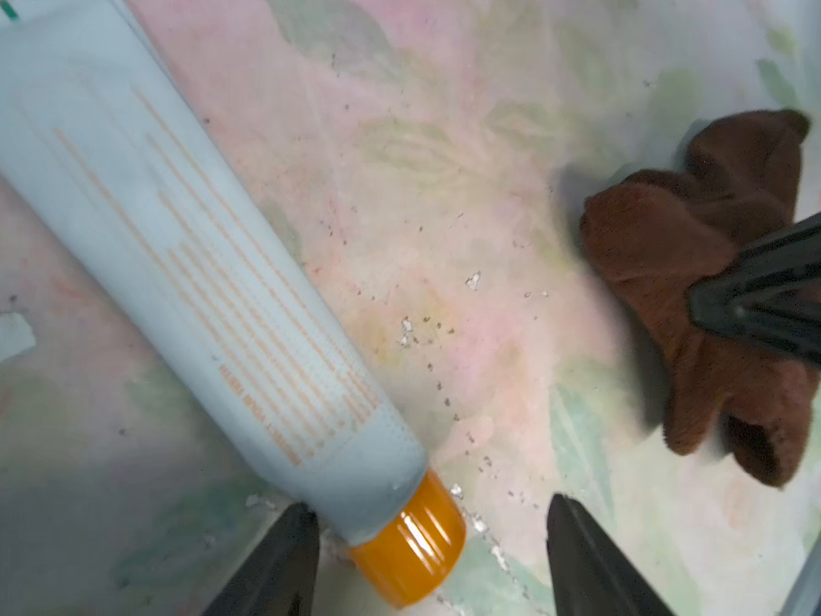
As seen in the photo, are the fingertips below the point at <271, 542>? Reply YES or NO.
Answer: NO
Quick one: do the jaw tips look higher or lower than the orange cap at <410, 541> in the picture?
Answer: higher
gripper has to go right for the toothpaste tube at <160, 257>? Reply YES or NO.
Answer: NO
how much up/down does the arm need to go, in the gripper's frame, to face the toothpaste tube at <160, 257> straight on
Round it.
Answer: up 0.04 m
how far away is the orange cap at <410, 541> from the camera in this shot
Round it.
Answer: 0.10 m
